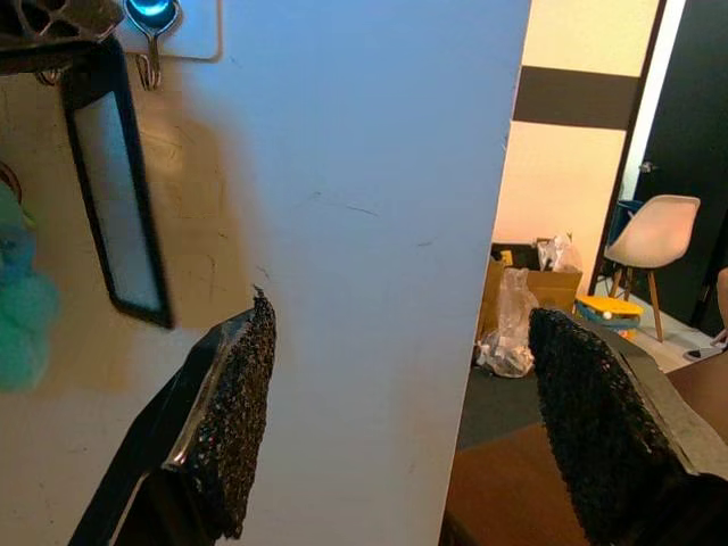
Can you tell how far the point at <387, 126> is from the camera in centimeters?

roughly 22.2 centimetres

Please tell me the depth of the point at <190, 394> as seen from the camera. Give it in centimeters.

roughly 7.5 centimetres

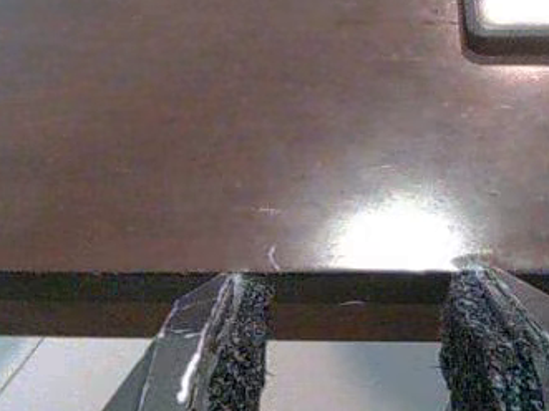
Can you tell how far the point at <495, 325> is from the camera in centimeters?

roughly 8.9 centimetres

Please tell me the depth of the point at <20, 161> as seen from the camera. Give it in centimeters.

roughly 20.0 centimetres

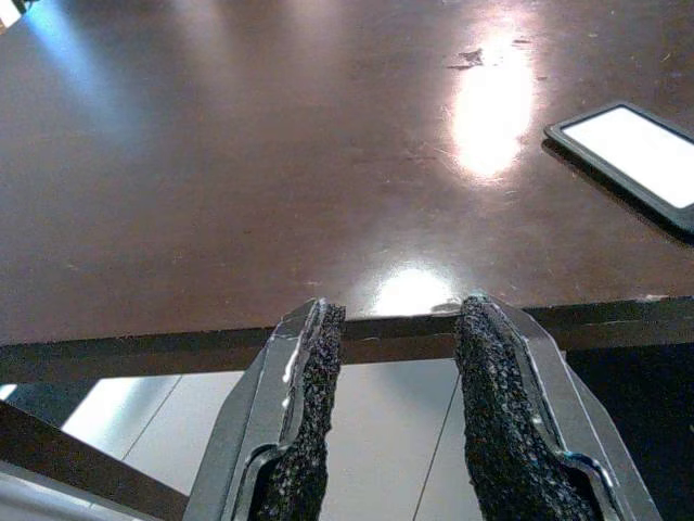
Can you tell how far the point at <525, 39> is from the camera in centimeters?

roughly 31.6 centimetres

Please tell me the depth of the point at <194, 320> as seen from the camera. Give it in centimeters.

roughly 18.4 centimetres

